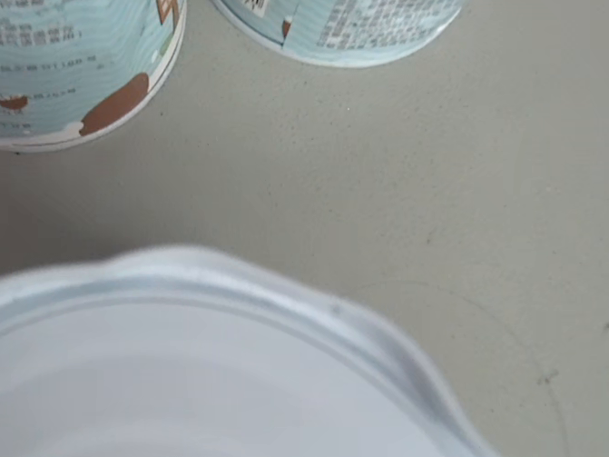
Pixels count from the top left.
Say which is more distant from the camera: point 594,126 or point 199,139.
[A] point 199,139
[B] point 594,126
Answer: B
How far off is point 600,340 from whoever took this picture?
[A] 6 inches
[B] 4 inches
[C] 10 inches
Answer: A
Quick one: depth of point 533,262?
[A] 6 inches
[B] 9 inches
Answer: A
